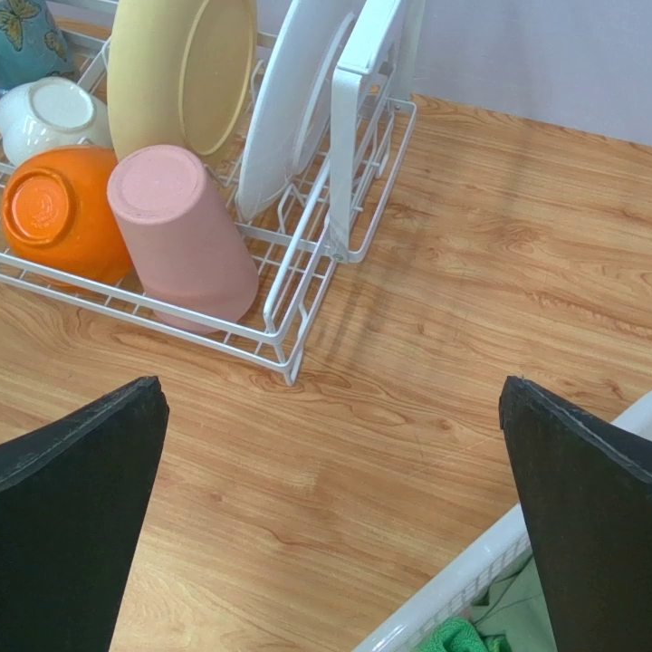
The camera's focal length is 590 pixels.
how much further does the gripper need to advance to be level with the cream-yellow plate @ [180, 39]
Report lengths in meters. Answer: 0.283 meters.
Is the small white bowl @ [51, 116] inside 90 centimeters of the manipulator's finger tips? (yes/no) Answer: Yes.
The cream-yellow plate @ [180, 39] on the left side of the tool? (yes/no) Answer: Yes.
